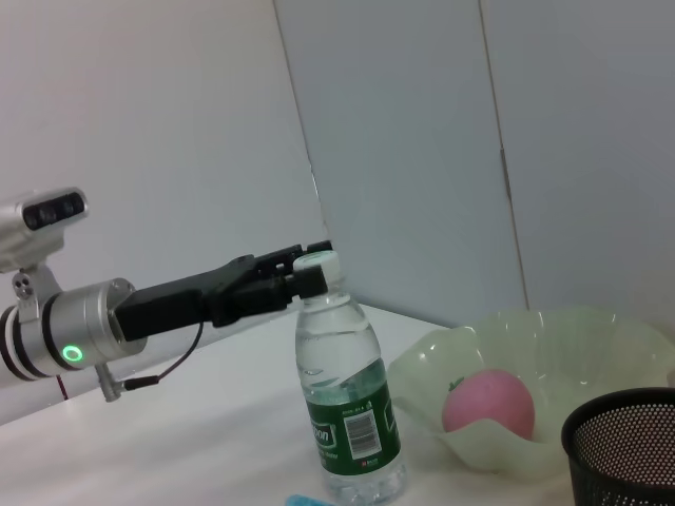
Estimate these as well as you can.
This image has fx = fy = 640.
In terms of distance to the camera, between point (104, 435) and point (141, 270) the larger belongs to point (141, 270).
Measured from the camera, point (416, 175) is 70.8cm away.
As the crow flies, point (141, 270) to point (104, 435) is 23.7cm.
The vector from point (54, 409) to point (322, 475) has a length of 42.6cm.
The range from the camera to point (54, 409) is 77.0cm.
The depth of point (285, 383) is 69.5cm.
